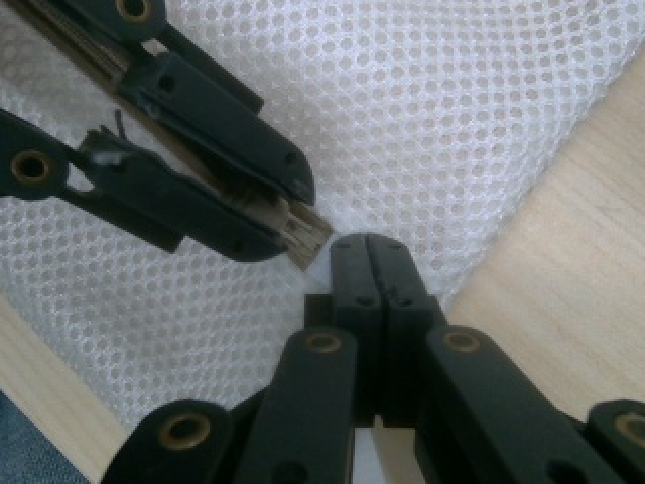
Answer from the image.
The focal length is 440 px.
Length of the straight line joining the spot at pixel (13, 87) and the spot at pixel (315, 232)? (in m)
0.094 metres.

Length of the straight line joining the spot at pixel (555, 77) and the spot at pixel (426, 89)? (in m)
0.031 metres.

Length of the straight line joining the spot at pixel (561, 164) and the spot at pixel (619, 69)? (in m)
0.026 metres.

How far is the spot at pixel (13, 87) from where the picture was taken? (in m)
0.121 metres.

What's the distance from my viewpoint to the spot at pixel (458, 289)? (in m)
0.112 metres.

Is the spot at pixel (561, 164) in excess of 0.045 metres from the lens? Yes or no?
Yes.

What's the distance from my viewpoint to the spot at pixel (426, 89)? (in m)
0.111 metres.

